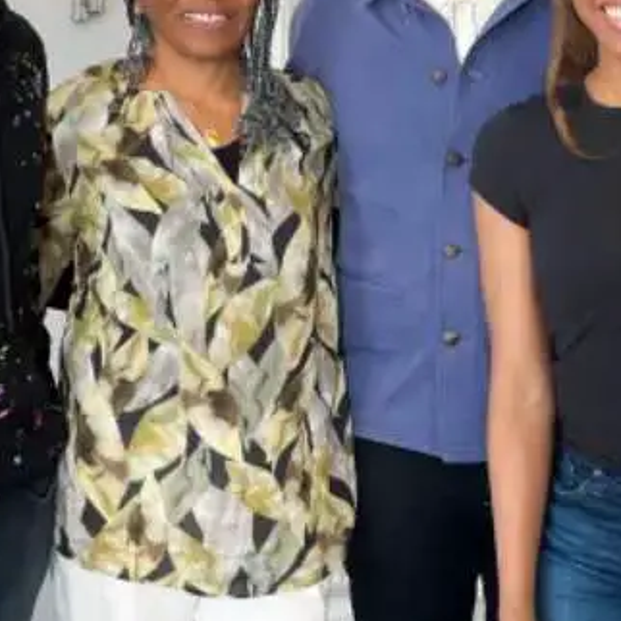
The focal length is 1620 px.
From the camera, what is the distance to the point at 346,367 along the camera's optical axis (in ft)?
6.02

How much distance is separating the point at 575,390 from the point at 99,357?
0.48 m

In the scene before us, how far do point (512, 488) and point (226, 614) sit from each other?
334mm

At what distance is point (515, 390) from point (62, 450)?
1.50 feet

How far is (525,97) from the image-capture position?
71.3 inches

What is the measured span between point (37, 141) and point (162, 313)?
0.70 ft

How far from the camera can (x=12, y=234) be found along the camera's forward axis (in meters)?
1.56

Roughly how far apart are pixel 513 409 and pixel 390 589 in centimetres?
35

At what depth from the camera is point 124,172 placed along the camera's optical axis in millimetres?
1658

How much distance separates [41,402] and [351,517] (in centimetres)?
39

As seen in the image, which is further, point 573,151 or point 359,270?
point 359,270

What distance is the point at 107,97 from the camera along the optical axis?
5.59ft

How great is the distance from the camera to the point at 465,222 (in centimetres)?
179

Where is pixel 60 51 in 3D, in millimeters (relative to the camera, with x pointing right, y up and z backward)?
(-415, 431, -2683)

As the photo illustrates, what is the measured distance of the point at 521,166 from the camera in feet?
5.06

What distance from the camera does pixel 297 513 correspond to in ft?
5.53

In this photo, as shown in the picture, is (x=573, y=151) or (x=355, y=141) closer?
(x=573, y=151)

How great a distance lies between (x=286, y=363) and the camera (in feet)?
5.53

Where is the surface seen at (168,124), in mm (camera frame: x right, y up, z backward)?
(-146, 192, -1673)

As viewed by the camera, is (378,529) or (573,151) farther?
(378,529)

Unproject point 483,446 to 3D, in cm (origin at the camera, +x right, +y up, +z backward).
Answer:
(19, -15, -179)
